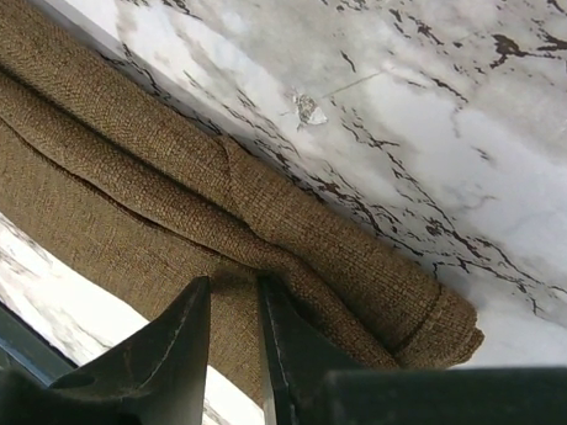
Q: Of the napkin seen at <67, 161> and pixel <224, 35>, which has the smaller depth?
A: In the comparison between the napkin seen at <67, 161> and pixel <224, 35>, the closer to the camera is pixel <224, 35>.
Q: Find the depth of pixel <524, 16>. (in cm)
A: Seen from the camera, pixel <524, 16> lies at a depth of 8.3 cm.
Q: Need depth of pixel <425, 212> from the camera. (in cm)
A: The depth at pixel <425, 212> is 11.5 cm.
